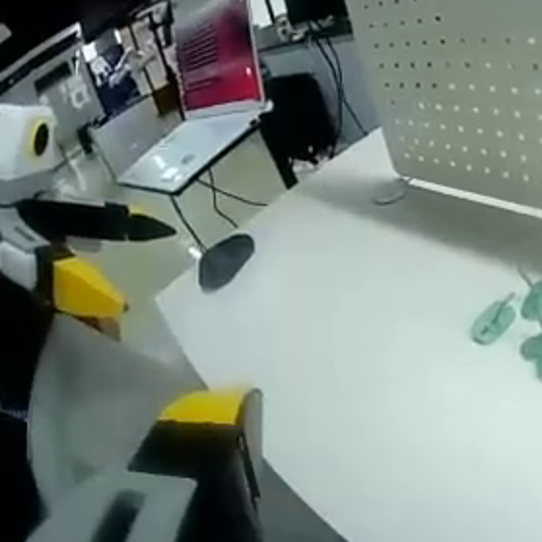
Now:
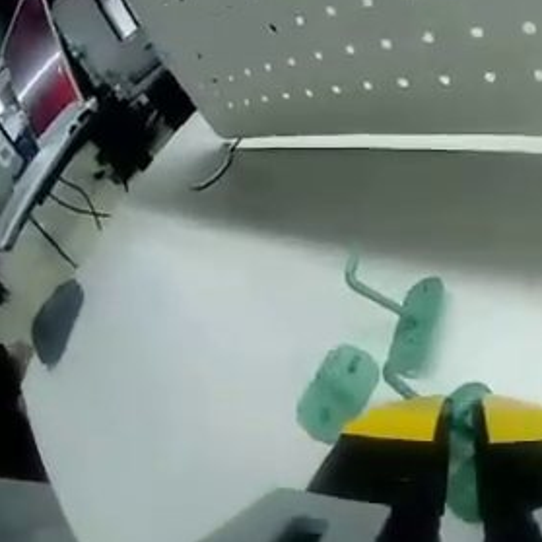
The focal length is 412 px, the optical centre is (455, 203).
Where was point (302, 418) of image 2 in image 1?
[472, 333]
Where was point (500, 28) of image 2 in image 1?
out of view
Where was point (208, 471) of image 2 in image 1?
[396, 359]
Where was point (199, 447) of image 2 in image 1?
[389, 347]
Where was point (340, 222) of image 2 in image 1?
[493, 246]
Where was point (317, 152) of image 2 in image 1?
[474, 203]
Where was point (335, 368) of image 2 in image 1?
[492, 310]
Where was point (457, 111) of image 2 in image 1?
out of view
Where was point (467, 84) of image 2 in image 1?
out of view
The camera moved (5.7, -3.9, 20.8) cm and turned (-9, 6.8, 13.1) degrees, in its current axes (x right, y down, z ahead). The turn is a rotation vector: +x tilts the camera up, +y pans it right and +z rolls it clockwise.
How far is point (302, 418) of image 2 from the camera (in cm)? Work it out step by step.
Same point in image 1: (472, 333)
Lens distortion: too large to triangulate
Depth: about 15.7 cm
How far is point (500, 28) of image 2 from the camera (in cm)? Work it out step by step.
Same point in image 1: out of view, so can't triangulate
Depth: about 17.3 cm
